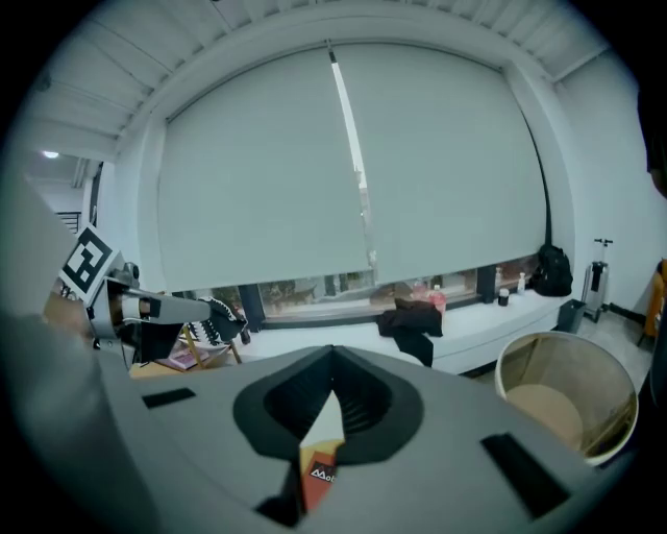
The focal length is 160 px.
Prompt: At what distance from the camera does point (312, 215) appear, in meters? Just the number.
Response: 0.809

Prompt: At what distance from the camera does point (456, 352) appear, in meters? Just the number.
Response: 0.653

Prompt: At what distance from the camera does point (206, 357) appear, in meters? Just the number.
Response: 0.642

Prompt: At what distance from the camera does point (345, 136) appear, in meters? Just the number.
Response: 0.722

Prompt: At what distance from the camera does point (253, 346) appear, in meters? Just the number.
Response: 0.842

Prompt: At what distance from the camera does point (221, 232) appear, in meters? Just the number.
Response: 0.882

